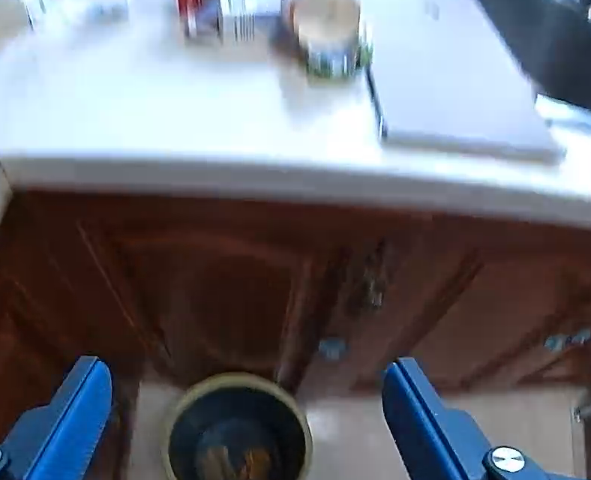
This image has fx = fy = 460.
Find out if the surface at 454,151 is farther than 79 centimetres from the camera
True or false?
false
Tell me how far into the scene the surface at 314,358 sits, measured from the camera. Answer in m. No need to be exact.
0.67 metres or so.
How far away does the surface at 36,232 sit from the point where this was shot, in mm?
I'd estimate 388 millimetres.
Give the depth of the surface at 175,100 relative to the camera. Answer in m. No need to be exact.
About 0.34 metres.
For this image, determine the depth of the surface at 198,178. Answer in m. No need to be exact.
Somewhere near 0.32 metres.
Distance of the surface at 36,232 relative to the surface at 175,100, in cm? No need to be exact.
The distance is about 19 centimetres.
